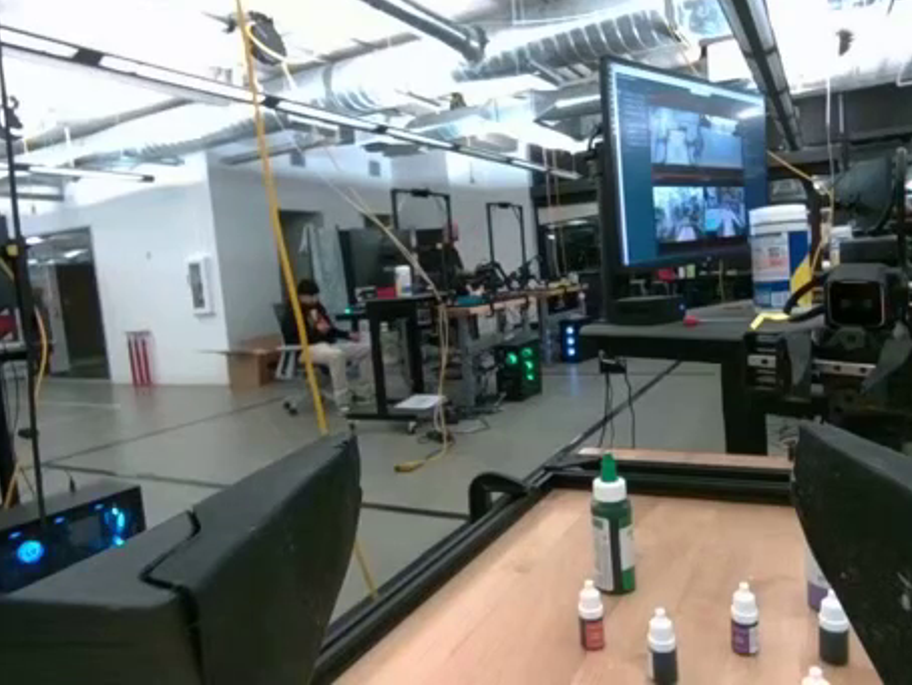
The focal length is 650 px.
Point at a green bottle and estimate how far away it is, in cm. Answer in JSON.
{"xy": [611, 505], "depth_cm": 54.9}
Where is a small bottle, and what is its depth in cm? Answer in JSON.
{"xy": [744, 615], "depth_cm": 46.4}
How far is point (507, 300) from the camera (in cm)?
454.7
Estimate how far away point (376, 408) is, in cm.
471.1
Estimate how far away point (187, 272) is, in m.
5.961
